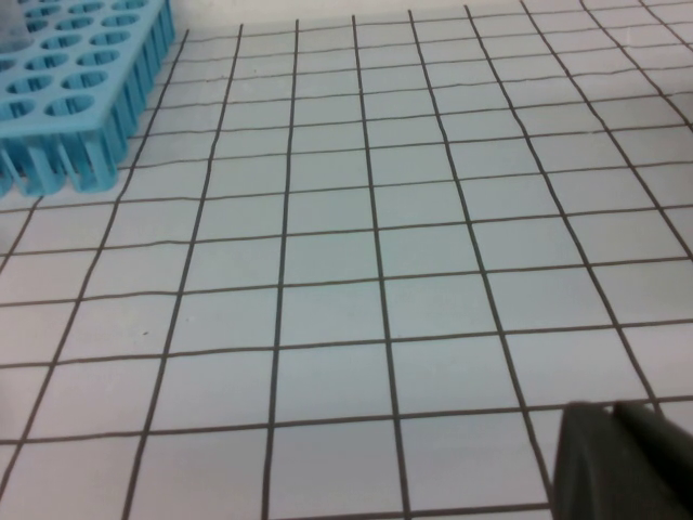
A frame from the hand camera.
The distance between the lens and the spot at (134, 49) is 42.9 cm.
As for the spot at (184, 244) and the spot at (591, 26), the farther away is the spot at (591, 26).
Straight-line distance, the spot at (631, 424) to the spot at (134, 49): 40.8 cm.
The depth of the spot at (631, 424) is 10.2 cm.
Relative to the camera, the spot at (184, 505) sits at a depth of 24.0 cm.
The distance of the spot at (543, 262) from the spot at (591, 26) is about 30.7 cm.
